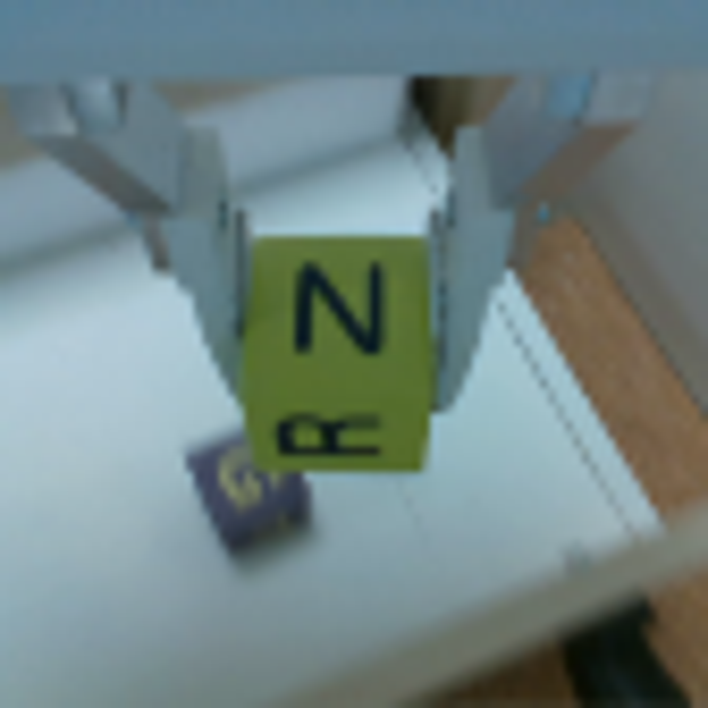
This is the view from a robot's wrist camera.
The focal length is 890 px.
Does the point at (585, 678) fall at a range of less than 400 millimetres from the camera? yep
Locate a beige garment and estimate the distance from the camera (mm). beige garment not visible
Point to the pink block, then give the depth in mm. not in frame
